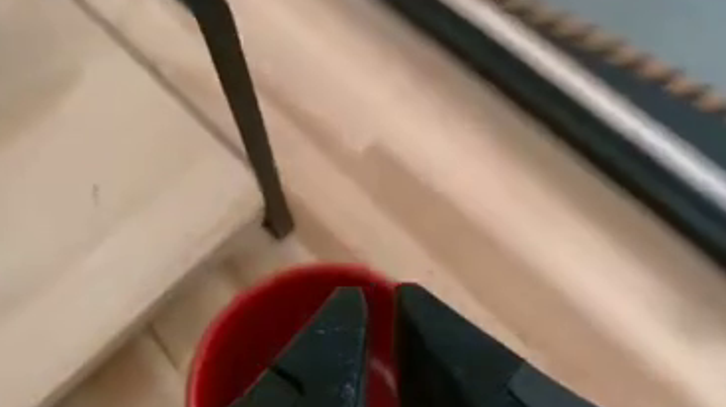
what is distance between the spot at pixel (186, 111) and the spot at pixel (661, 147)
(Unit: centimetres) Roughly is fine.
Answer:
25 cm
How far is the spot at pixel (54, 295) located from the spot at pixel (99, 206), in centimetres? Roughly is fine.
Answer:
I get 5 cm.
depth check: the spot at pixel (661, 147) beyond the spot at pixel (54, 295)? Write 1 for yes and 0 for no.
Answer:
1
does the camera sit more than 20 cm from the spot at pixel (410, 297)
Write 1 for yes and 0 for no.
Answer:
0
